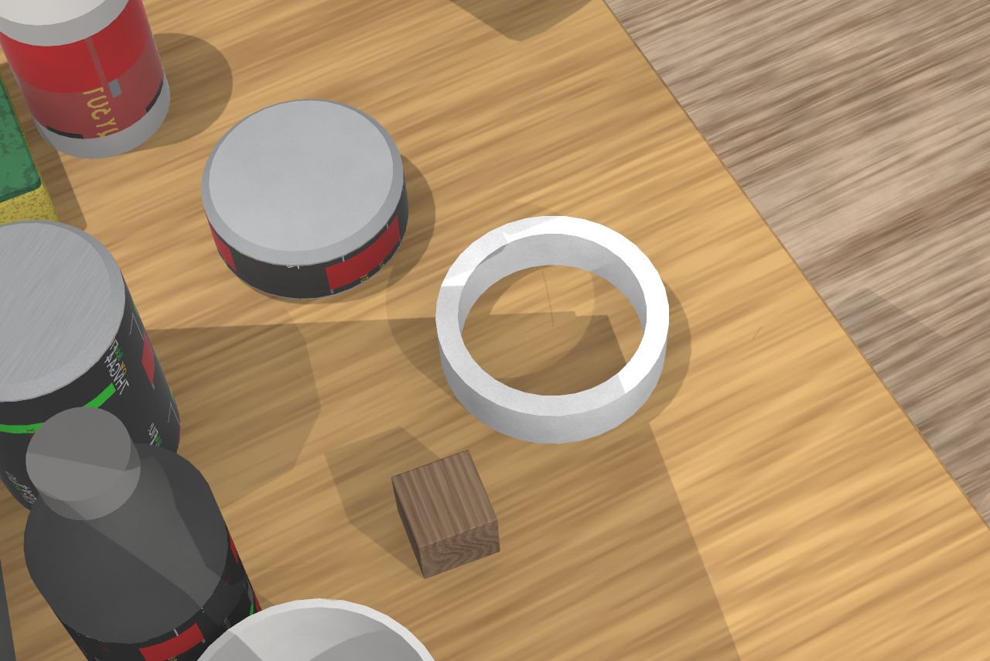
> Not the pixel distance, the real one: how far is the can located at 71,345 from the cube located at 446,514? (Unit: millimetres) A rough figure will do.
150 millimetres
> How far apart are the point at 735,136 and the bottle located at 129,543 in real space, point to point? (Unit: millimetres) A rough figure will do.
1382 millimetres
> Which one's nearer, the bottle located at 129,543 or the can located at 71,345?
The bottle
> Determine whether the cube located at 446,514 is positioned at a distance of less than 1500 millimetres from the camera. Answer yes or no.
Yes
